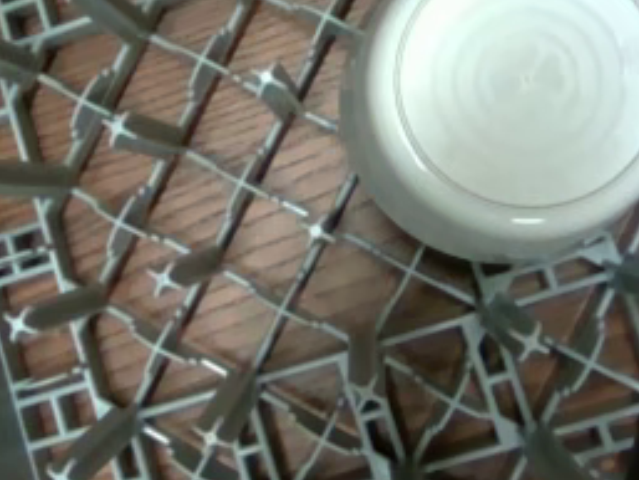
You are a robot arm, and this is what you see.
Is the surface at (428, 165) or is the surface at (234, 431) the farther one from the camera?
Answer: surface at (234, 431)
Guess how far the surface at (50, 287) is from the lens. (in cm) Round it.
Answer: 35
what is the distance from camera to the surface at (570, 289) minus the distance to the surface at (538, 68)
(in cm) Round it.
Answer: 8
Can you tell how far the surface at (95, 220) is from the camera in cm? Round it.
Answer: 35
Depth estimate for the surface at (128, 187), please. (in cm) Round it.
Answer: 35
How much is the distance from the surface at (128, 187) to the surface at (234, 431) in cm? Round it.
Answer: 11
